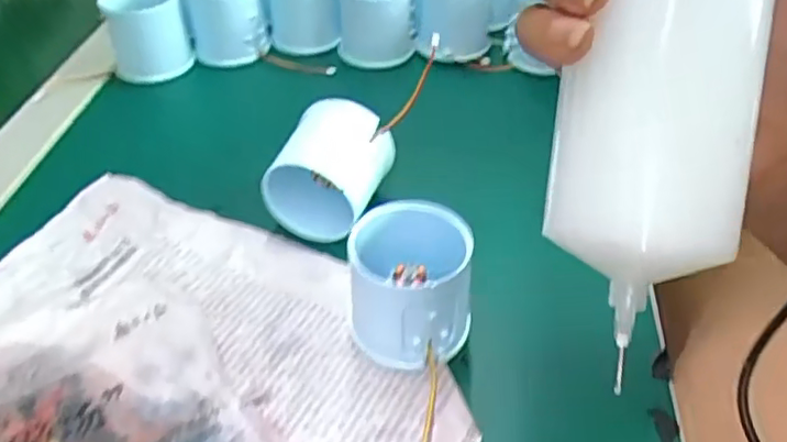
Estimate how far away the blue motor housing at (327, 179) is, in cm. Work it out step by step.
Edge pixels: (368, 108), (289, 231)
Real size ≈ 7.7 cm
Size in pixels = √((368 − 289)² + (231 − 108)²) = 146 px
Focal length ≈ 680 px
Depth = focal length × real size ÷ size in pixels = 680 × 7.7 ÷ 146 = 35.9 cm
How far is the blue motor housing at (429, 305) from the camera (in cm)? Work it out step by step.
Edge pixels: (410, 199), (410, 369)
Real size ≈ 7.4 cm
Size in pixels = 369 − 199 = 170 px
Depth = focal length × real size ÷ size in pixels = 680 × 7.4 ÷ 170 = 29.6 cm
